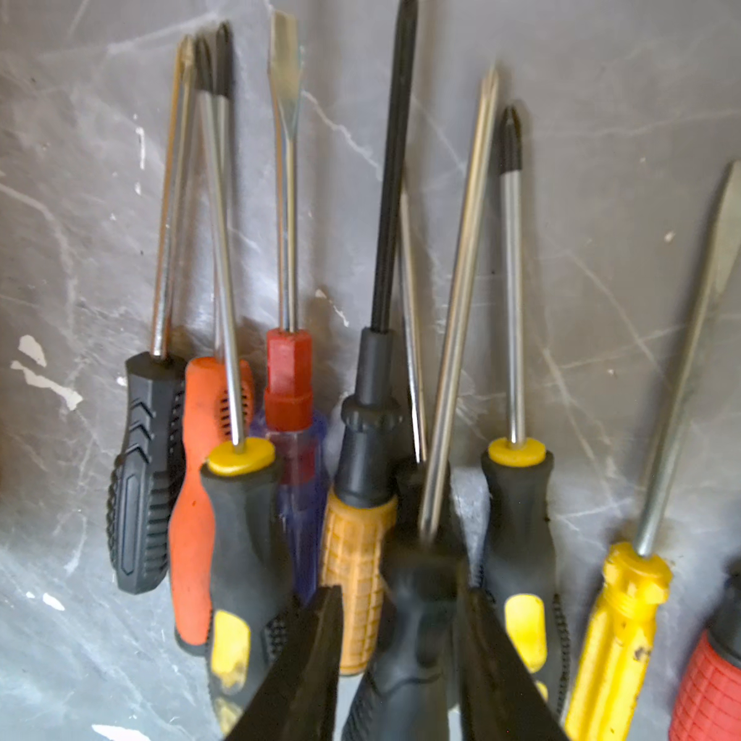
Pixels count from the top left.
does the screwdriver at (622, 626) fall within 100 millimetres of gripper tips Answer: Yes.
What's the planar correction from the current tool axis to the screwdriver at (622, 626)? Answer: Right: 64 millimetres and down: 21 millimetres.
